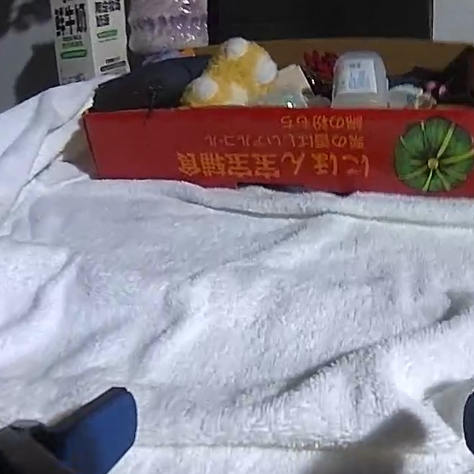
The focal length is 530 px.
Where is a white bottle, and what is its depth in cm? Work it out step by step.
Location: (358, 79)
Endpoints: (333, 79), (388, 80)
Size in the image = sqrt((388 - 333)^2 + (80 - 79)^2) = 55 px
True size ≈ 4.1 cm
Distance = focal length * true size / size in the image = 530 * 4.1 / 55 = 39.5 cm
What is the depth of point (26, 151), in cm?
42.6
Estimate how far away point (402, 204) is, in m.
0.353
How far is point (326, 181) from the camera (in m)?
0.384
